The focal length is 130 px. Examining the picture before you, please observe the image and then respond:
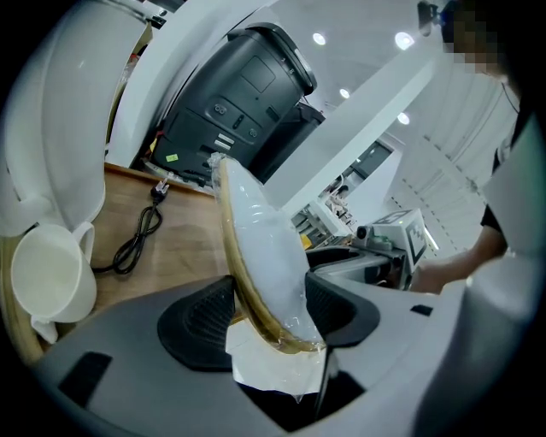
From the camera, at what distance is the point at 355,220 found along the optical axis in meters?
4.79

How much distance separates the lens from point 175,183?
242 millimetres

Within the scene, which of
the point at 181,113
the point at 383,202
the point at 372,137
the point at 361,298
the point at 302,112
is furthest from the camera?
the point at 383,202

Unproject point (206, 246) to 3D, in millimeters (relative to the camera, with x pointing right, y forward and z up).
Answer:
(-129, 231, -55)

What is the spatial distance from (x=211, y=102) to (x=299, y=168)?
574mm

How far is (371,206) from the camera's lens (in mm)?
4523

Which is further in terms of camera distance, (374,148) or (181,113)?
(374,148)

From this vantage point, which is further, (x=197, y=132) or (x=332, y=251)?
(x=197, y=132)

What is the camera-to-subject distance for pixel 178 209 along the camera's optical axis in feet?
0.75

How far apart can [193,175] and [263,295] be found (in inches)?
31.36

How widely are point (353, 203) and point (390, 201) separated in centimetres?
155.8

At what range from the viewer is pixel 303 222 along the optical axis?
1581 mm

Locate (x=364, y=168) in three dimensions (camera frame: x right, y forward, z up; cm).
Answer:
(425.0, 503.2, 228.0)

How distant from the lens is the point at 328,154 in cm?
61.9

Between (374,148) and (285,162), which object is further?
(374,148)

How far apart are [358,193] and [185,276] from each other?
20.252 ft

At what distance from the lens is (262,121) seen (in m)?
0.63

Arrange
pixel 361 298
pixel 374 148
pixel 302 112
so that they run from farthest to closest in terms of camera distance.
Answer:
pixel 374 148 → pixel 302 112 → pixel 361 298

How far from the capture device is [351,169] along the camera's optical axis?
17.943 feet

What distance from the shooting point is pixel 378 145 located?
4.65 m

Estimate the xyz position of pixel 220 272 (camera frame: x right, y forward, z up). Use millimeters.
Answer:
(-97, 218, -100)

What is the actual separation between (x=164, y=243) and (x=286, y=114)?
91.0cm

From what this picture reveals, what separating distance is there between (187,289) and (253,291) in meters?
0.04
